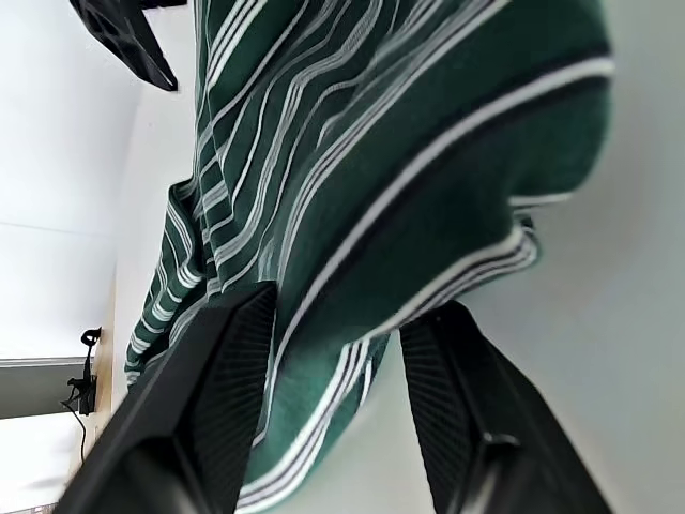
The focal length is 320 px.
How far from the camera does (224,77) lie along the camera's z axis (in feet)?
0.53

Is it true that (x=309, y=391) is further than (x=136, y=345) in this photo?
No

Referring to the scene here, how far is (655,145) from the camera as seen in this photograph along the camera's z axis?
7.4 centimetres

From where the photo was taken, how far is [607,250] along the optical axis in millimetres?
77

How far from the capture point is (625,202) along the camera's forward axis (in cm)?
7.6

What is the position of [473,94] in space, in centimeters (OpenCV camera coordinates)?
(2.9, -4.0, 7.2)

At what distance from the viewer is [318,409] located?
9.7 cm

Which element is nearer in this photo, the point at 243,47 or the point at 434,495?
the point at 434,495

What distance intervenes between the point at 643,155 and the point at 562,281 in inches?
1.33

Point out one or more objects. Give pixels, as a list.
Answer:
- cloth [407, 161]

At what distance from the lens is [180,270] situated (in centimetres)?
23.4

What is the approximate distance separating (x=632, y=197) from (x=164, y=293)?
269 mm

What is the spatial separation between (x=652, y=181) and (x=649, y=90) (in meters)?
0.02

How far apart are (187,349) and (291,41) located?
5.77 inches

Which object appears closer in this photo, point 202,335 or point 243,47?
point 202,335

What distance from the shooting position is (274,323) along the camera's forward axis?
0.293ft

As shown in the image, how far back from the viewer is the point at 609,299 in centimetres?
7.6

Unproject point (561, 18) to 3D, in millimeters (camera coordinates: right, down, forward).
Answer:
(46, -54, 68)
